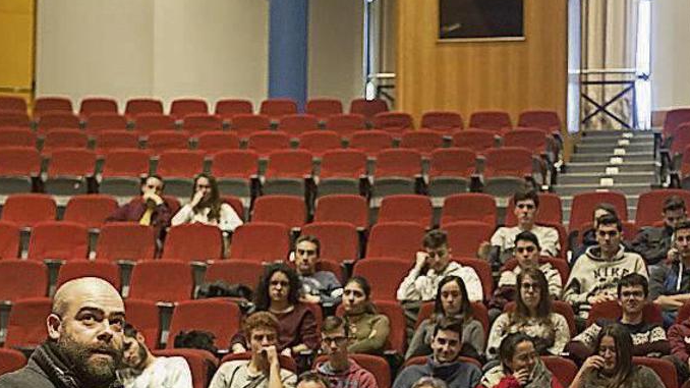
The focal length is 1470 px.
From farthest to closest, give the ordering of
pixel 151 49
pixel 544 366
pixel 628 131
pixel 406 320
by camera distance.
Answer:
pixel 151 49 → pixel 628 131 → pixel 406 320 → pixel 544 366

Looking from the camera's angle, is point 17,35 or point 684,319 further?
point 17,35

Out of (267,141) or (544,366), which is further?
(267,141)

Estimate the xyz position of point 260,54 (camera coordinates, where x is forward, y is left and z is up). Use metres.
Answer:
(18.74, 1.08, 1.77)

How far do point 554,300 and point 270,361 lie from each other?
71.5 inches

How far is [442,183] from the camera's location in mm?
11228

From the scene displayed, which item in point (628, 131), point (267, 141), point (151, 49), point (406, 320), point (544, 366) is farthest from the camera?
point (151, 49)

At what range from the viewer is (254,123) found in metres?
13.6

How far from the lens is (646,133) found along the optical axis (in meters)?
14.9

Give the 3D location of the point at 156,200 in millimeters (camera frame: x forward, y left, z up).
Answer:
(10408, 1328, -43)

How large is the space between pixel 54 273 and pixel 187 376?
292 centimetres

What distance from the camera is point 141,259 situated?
9936mm

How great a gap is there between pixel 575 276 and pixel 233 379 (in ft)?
7.40

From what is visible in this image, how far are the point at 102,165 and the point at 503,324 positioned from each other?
536 cm

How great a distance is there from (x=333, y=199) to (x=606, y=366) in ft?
13.6

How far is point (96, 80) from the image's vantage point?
18.3m

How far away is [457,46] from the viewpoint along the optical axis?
14339mm

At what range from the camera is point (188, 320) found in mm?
8382

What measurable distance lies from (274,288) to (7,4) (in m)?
12.0

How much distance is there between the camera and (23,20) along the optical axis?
19073mm

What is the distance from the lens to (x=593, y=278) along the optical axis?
27.5 ft

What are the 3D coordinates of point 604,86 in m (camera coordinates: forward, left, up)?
(18.19, -3.21, 1.34)

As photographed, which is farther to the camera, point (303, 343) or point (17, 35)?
point (17, 35)
